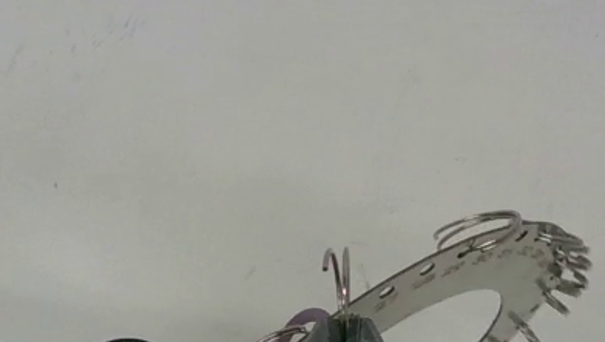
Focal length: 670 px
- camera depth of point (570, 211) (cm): 47.6
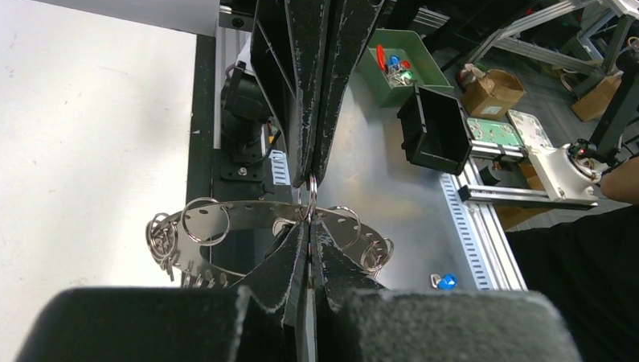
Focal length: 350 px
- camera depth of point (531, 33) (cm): 289.0
